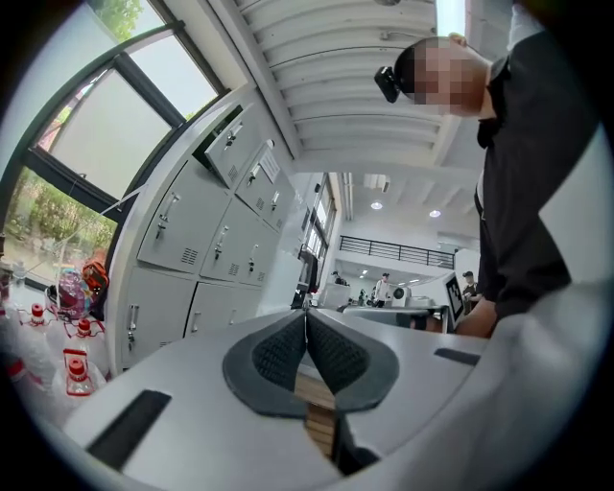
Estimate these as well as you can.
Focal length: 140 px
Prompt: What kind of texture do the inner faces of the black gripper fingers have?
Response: a bumpy, textured grid

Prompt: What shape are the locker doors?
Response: rectangular

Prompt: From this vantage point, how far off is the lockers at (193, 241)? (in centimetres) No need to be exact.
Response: The camera is 55 cm from the lockers at (193, 241).

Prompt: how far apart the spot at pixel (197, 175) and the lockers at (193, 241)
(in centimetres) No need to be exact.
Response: Looks like 29 cm.

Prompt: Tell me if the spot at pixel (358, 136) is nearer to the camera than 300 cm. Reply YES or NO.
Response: YES

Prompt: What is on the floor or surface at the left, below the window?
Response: clear plastic bottles with red caps

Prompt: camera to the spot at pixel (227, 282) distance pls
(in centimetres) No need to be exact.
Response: It's roughly 77 cm from the lens.

